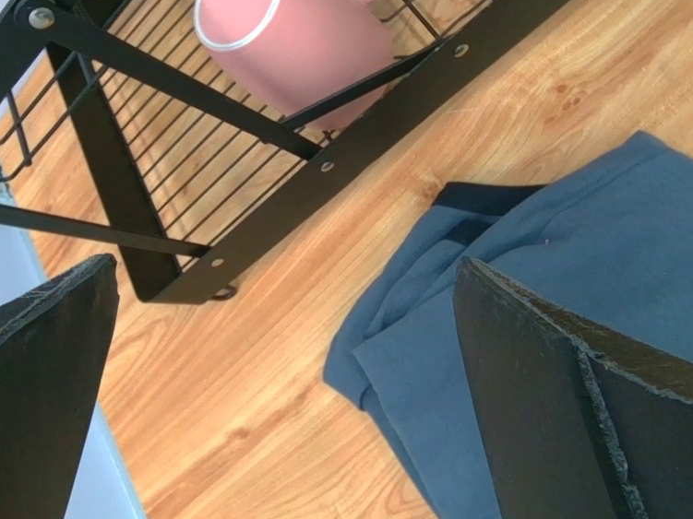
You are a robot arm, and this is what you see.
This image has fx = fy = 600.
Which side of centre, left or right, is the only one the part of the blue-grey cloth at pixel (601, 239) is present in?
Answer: right
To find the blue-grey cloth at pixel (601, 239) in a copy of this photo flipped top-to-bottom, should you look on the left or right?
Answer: right
